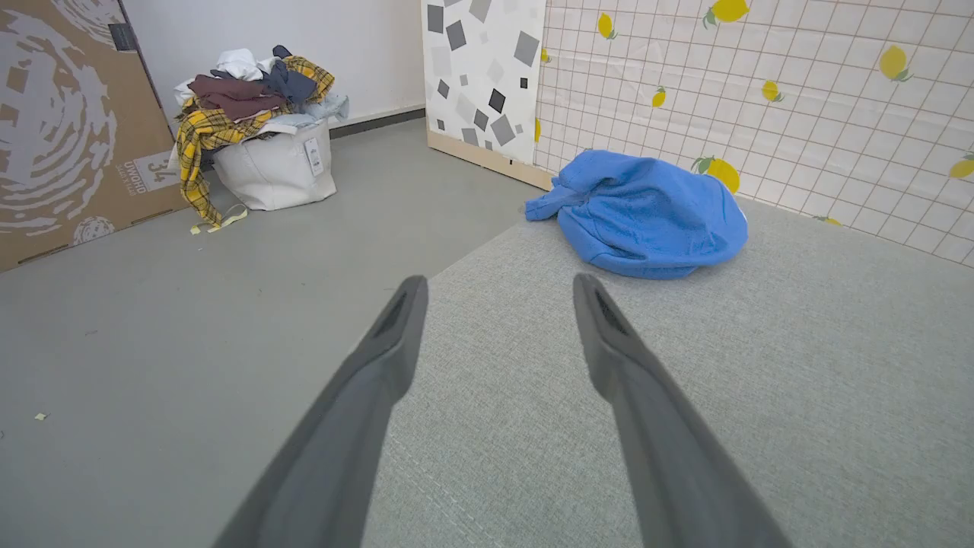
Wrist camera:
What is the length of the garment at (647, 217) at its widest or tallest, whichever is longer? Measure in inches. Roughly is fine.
about 7in
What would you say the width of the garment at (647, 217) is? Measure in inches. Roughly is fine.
about 4in
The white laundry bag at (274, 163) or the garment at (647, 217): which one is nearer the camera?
the garment
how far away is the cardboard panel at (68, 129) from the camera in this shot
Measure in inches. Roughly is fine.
about 36in
